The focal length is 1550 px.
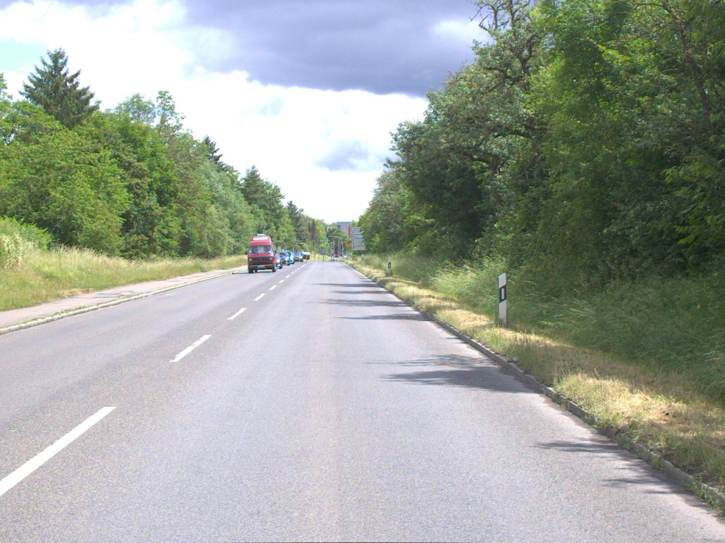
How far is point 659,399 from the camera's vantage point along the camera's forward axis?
1466 cm

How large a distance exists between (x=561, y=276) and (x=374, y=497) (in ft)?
83.2

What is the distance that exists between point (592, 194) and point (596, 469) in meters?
23.2

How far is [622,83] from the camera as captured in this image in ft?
113

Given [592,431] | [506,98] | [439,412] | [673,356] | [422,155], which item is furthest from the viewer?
[422,155]

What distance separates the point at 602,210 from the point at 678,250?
10.8 feet

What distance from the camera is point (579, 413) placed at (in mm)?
14732

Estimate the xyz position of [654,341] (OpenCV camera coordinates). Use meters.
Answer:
(3.96, 0.95, 21.08)

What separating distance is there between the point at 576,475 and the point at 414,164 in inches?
2149

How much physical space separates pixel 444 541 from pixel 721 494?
205 centimetres

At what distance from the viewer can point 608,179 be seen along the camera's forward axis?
33.6 meters

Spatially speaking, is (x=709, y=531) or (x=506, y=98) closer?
(x=709, y=531)

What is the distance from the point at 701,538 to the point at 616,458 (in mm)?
3229

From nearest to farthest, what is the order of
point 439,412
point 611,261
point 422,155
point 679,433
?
point 679,433 < point 439,412 < point 611,261 < point 422,155

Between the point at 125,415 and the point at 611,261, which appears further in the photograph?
the point at 611,261

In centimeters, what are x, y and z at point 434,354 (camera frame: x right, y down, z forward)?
(106, 121, 2284)

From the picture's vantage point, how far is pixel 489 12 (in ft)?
144

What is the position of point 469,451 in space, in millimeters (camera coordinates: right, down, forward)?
(814, 1365, 11846)

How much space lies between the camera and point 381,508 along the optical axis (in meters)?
9.21

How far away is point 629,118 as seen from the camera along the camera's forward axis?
34095 millimetres

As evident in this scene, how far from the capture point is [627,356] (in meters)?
21.3

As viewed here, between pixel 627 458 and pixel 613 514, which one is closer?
pixel 613 514

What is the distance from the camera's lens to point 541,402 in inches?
622
